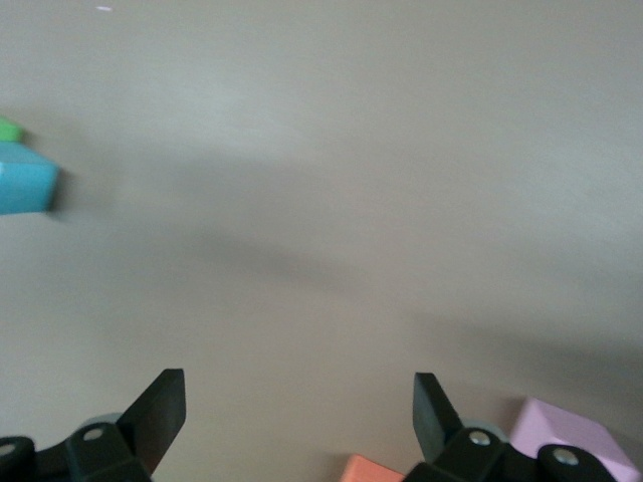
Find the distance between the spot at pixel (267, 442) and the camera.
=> 16.5 inches
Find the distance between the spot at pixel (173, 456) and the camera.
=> 17.8 inches
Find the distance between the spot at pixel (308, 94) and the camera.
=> 13.7 inches
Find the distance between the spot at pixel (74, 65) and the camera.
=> 15.7 inches
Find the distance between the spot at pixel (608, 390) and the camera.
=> 13.0 inches
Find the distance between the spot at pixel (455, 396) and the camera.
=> 14.3 inches
